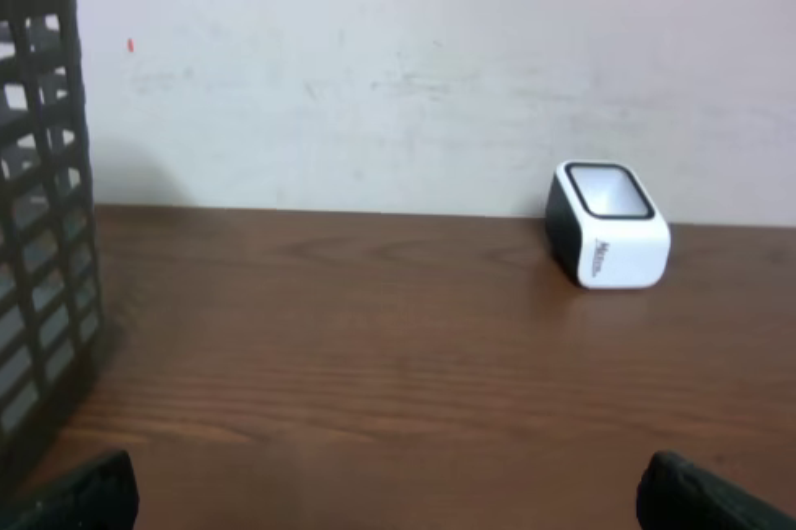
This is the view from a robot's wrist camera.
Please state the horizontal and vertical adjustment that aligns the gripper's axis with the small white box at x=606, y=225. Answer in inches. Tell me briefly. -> You'd move 7.9 in right and 3.2 in down.
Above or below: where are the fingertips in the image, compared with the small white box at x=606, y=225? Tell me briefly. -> The fingertips appear below the small white box at x=606, y=225 in the image.
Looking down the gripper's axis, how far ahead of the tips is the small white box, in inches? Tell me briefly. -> It's 15.2 in.
